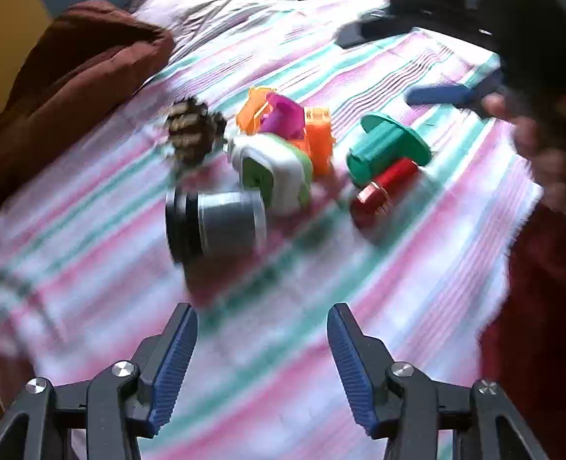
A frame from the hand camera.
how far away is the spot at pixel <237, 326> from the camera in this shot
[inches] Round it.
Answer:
8 inches
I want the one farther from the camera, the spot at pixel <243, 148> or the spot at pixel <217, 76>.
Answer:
the spot at pixel <217, 76>
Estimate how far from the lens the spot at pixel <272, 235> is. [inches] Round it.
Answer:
9 inches
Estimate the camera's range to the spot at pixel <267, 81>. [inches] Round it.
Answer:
14 inches
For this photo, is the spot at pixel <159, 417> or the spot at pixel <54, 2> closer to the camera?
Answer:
the spot at pixel <159, 417>
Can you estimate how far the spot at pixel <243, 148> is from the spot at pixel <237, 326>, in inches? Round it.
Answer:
5 inches
